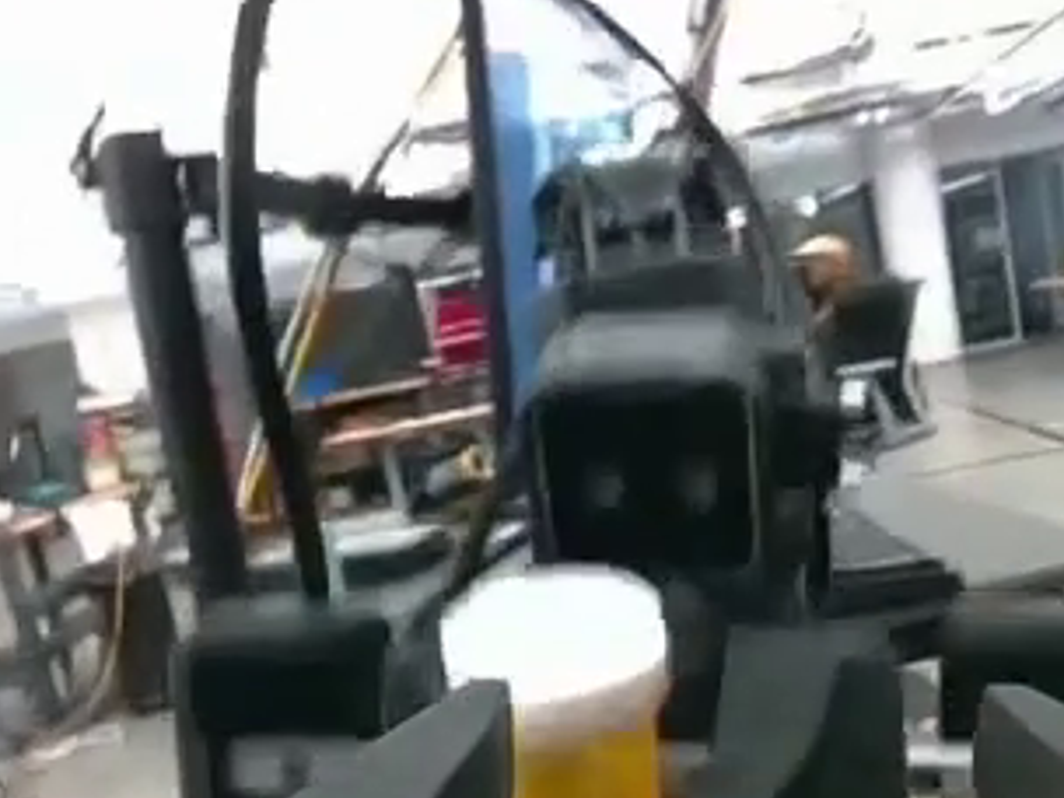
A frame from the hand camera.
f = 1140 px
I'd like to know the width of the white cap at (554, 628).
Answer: 27 mm
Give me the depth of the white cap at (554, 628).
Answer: 143 mm
